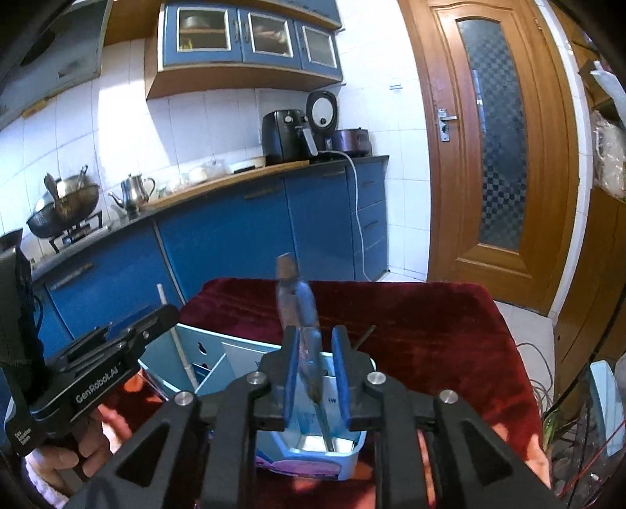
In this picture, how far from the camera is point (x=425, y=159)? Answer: 1114 millimetres
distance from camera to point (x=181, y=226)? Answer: 592 millimetres
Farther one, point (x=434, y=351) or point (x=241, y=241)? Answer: point (x=241, y=241)
